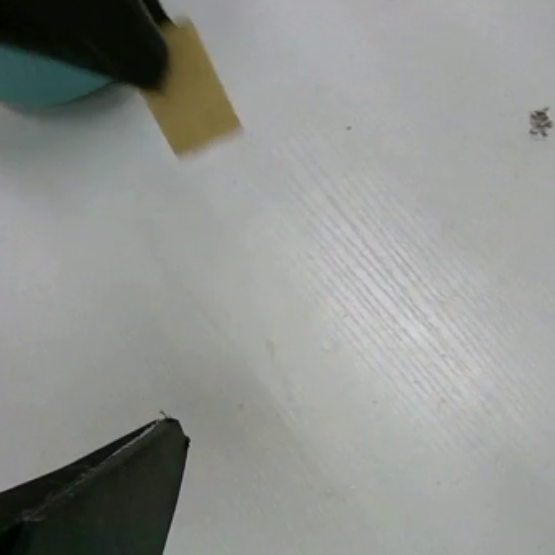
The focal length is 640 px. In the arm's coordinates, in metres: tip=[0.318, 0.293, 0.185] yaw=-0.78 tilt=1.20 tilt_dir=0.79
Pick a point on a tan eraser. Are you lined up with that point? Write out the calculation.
Tan eraser: at (191, 108)
Where the gripper would land, going straight down: (382, 509)
Error right in the picture: about -0.050 m
Error up in the picture: about 0.095 m
Picture right, in the arm's axes = (cos(yaw), sin(yaw)) = (cos(-0.78), sin(-0.78)) = (0.711, -0.703)
Picture up, in the arm's axes = (-sin(yaw), cos(yaw)) = (0.703, 0.711)
Move = error right * picture right + error up * picture up = -0.050 * (0.711, -0.703) + 0.095 * (0.703, 0.711) = (0.031, 0.103) m
New position = tip + move = (0.318, 0.293) + (0.031, 0.103) = (0.349, 0.396) m
Distance to move = sqrt(0.031^2 + 0.103^2) = 0.108 m
Lined up (within 0.02 m)? 0.108 >= 0.02, so no
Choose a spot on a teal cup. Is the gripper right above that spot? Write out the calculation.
Teal cup: at (7, 75)
Where the gripper would land, going straight down: (382, 509)
Error right in the picture: about -0.209 m
Error up in the picture: about 0.235 m
Picture right, in the arm's axes = (cos(yaw), sin(yaw)) = (cos(-0.78), sin(-0.78)) = (0.711, -0.703)
Picture up, in the arm's axes = (-sin(yaw), cos(yaw)) = (0.703, 0.711)
Move = error right * picture right + error up * picture up = -0.209 * (0.711, -0.703) + 0.235 * (0.703, 0.711) = (0.017, 0.314) m
New position = tip + move = (0.318, 0.293) + (0.017, 0.314) = (0.335, 0.607) m
Distance to move = sqrt(0.017^2 + 0.314^2) = 0.314 m
Lined up (within 0.02 m)? 0.314 >= 0.02, so no
